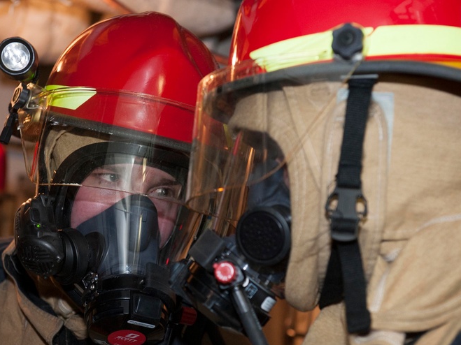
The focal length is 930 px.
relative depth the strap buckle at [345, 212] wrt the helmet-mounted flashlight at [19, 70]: -262mm
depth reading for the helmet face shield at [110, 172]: 992mm
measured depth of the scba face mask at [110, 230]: 982mm
